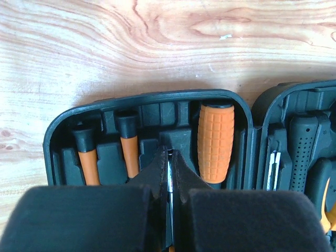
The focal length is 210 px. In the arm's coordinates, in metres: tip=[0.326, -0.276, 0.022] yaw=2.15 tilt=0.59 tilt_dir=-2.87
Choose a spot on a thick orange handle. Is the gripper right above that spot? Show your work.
Thick orange handle: at (216, 141)
Where the gripper would land: (165, 141)
Error right in the image ~ 0.031 m
Error up in the image ~ 0.011 m
Image right, in the arm's axes = (cos(yaw), sin(yaw)) = (cos(2.15), sin(2.15)) = (-0.547, 0.837)
Image up, in the arm's axes = (-sin(yaw), cos(yaw)) = (-0.837, -0.547)
Move = error right * image right + error up * image up = 0.031 * (-0.547, 0.837) + 0.011 * (-0.837, -0.547) = (-0.026, 0.020) m
New position = tip + move = (0.326, -0.276) + (-0.026, 0.020) = (0.300, -0.256) m
Distance to move = sqrt((-0.026)**2 + 0.020**2) = 0.033 m
Lined up (within 0.02 m)? 0.033 >= 0.02, so no
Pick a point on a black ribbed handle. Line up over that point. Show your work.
Black ribbed handle: at (301, 152)
Where the gripper would land: (165, 141)
Error right in the image ~ 0.113 m
Error up in the image ~ -0.007 m
Image right, in the arm's axes = (cos(yaw), sin(yaw)) = (cos(2.15), sin(2.15)) = (-0.547, 0.837)
Image up, in the arm's axes = (-sin(yaw), cos(yaw)) = (-0.837, -0.547)
Move = error right * image right + error up * image up = 0.113 * (-0.547, 0.837) + (-0.007) * (-0.837, -0.547) = (-0.056, 0.098) m
New position = tip + move = (0.326, -0.276) + (-0.056, 0.098) = (0.270, -0.178) m
Distance to move = sqrt((-0.056)**2 + 0.098**2) = 0.113 m
Lined up already (within 0.02 m)? 0.113 >= 0.02, so no
